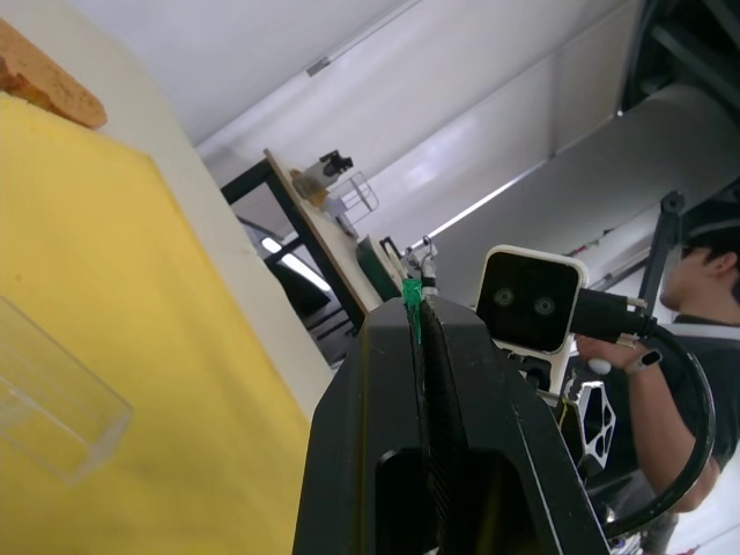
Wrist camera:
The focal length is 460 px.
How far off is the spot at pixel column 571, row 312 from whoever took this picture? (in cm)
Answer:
20.0 cm
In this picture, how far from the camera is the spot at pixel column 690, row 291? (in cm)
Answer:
94.9 cm
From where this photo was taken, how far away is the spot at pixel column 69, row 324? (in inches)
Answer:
9.4 in
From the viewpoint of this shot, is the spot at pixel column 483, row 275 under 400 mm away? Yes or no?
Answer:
yes
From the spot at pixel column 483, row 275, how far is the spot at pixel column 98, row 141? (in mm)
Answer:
383 mm
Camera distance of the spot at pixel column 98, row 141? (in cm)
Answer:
41.5 cm
